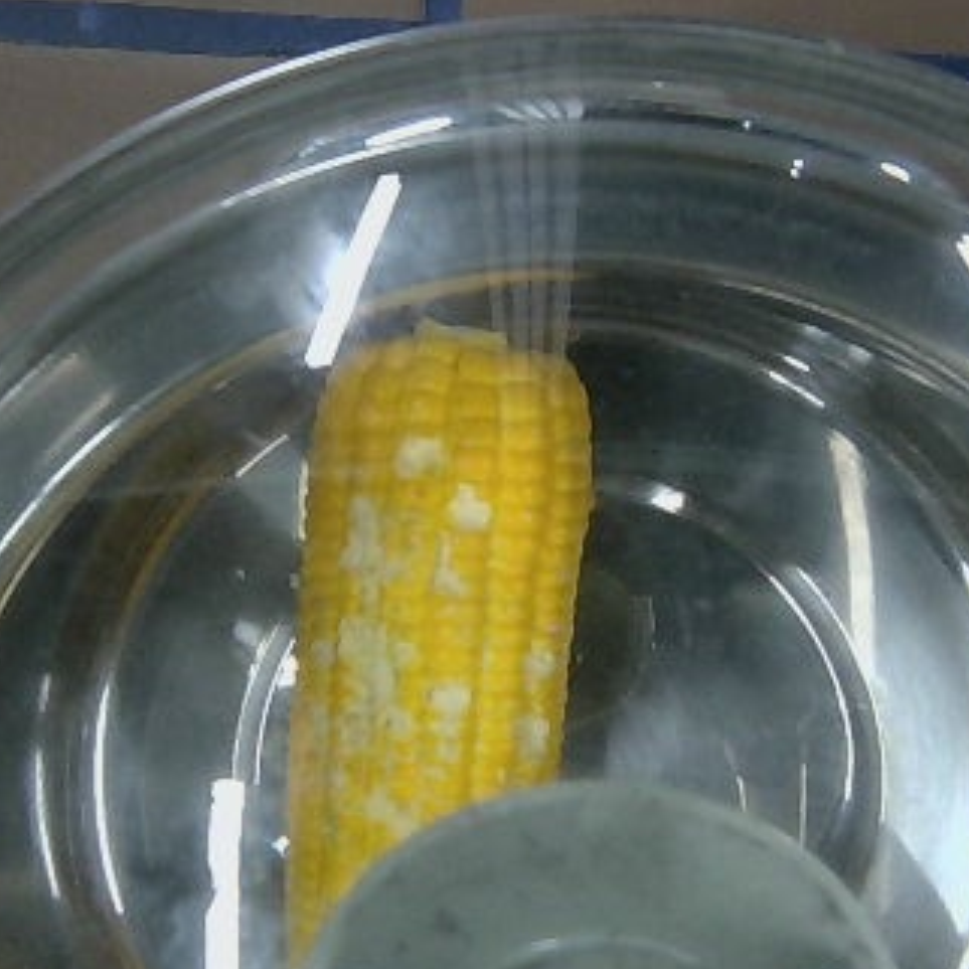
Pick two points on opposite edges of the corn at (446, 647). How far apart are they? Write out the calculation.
Actual size ≈ 4.7 cm
Edges: (296, 636), (567, 656)
Size in the image = √((567 - 296)² + (656 - 636)²) = 272 px
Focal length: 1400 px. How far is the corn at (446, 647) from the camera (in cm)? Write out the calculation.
Distance from the camera = focal length × actual size / size in the image = 1400 × 4.7 / 272 = 24.2 cm
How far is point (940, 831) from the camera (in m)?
0.285
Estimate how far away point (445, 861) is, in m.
0.157
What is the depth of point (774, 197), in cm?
20.2
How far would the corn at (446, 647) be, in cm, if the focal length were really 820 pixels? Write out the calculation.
Distance from the camera = focal length × actual size / size in the image = 820 × 4.7 / 272 = 14.2 cm
